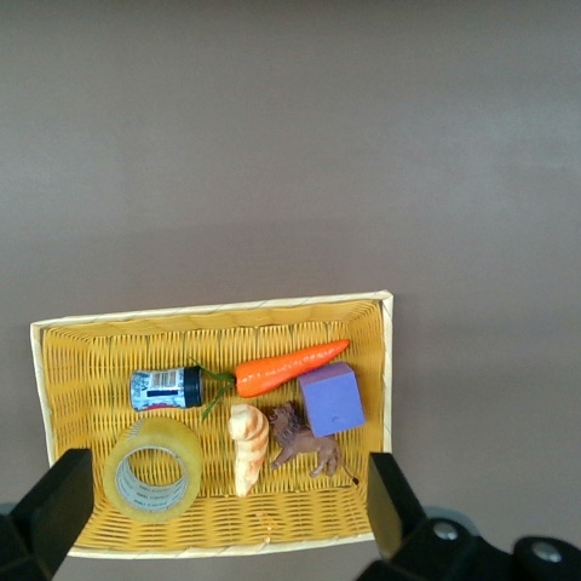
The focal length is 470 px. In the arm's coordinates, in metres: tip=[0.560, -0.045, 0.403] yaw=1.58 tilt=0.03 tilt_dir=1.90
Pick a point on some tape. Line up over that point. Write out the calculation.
Tape: pixel (154, 432)
Going straight down, the gripper lands at: (243, 313)
Error right in the picture: about -0.103 m
Error up in the picture: about -0.137 m
Picture right, in the arm's axes = (cos(yaw), sin(yaw)) = (cos(1.58), sin(1.58)) = (-0.009, 1.000)
Picture up, in the arm's axes = (-sin(yaw), cos(yaw)) = (-1.000, -0.009)
Move = error right * picture right + error up * picture up = -0.103 * (-0.009, 1.000) + (-0.137) * (-1.000, -0.009) = (0.138, -0.102) m
New position = tip + move = (0.560, -0.045) + (0.138, -0.102) = (0.698, -0.147) m
Length of the move = sqrt(0.138^2 + (-0.102)^2) = 0.172 m
Lined up to begin with (within 0.02 m)? 0.172 >= 0.02, so no
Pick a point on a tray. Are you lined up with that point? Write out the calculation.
Tray: pixel (216, 312)
Going straight down, the gripper lands at: (243, 313)
Error right in the picture: about -0.029 m
Error up in the picture: about 0.002 m
Picture right, in the arm's axes = (cos(yaw), sin(yaw)) = (cos(1.58), sin(1.58)) = (-0.009, 1.000)
Picture up, in the arm's axes = (-sin(yaw), cos(yaw)) = (-1.000, -0.009)
Move = error right * picture right + error up * picture up = -0.029 * (-0.009, 1.000) + 0.002 * (-1.000, -0.009) = (-0.002, -0.029) m
New position = tip + move = (0.560, -0.045) + (-0.002, -0.029) = (0.558, -0.074) m
Length of the move = sqrt((-0.002)^2 + (-0.029)^2) = 0.029 m
Lined up (within 0.02 m)? 0.029 >= 0.02, so no
